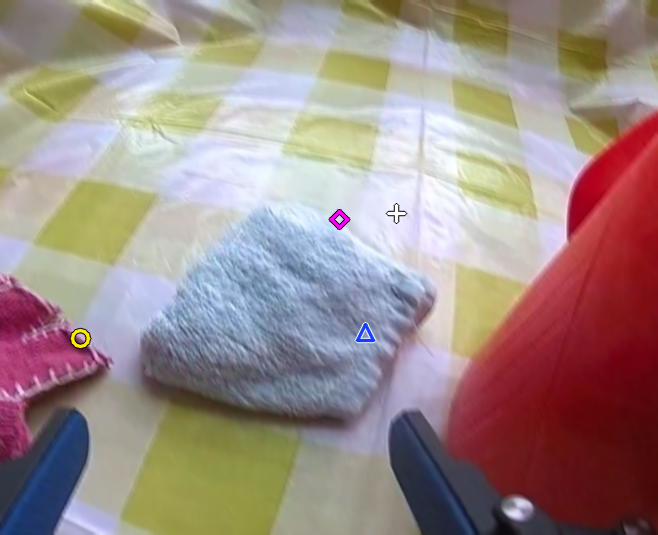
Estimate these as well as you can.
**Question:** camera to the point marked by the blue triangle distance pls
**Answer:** 183 mm

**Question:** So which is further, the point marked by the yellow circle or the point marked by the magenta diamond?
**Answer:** The point marked by the magenta diamond

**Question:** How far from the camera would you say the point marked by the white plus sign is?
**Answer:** 258 mm

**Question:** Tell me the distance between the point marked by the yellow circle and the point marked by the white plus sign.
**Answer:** 177 mm

